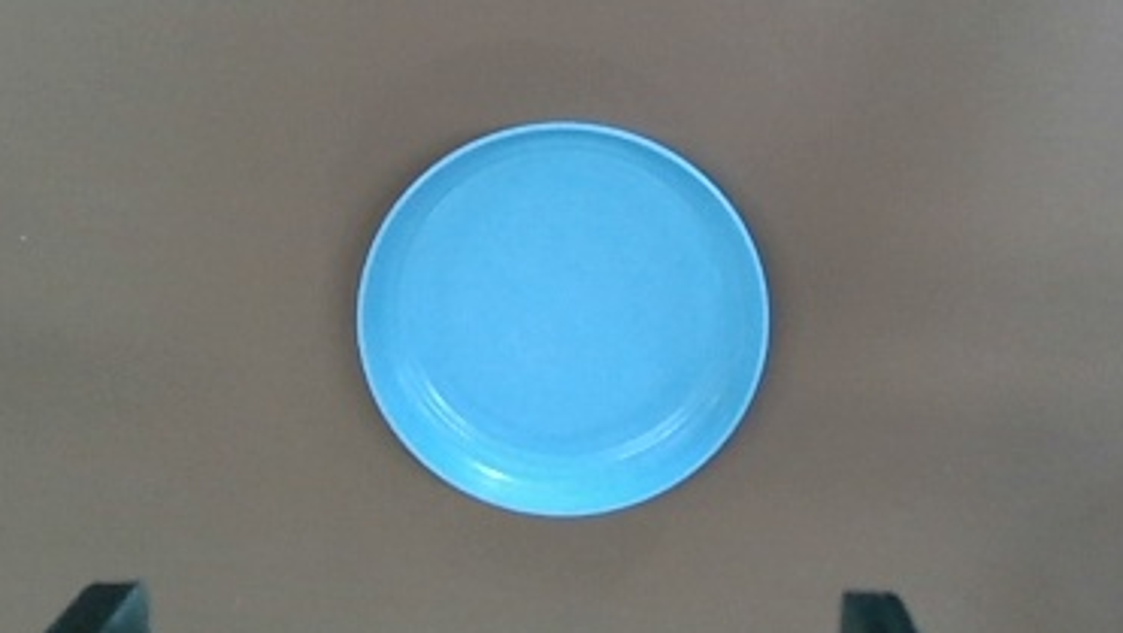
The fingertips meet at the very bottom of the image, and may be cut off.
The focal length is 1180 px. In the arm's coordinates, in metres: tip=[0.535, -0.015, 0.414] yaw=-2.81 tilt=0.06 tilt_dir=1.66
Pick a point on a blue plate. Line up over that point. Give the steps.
Blue plate: at (564, 319)
Spot straight below the gripper: (563, 171)
Offset right in the image ~ 0.000 m
Offset up in the image ~ -0.075 m
Image right, in the arm's axes = (cos(yaw), sin(yaw)) = (cos(-2.81), sin(-2.81)) = (-0.946, -0.326)
Image up, in the arm's axes = (-sin(yaw), cos(yaw)) = (0.326, -0.946)
Move = offset right * image right + offset up * image up = 0.000 * (-0.946, -0.326) + (-0.075) * (0.326, -0.946) = (-0.024, 0.071) m
Target = tip + move = (0.535, -0.015) + (-0.024, 0.071) = (0.511, 0.056) m
Length of the move = sqrt((-0.024)**2 + 0.071**2) = 0.075 m
Lined up before moving (within 0.02 m)? 0.075 >= 0.02, so no
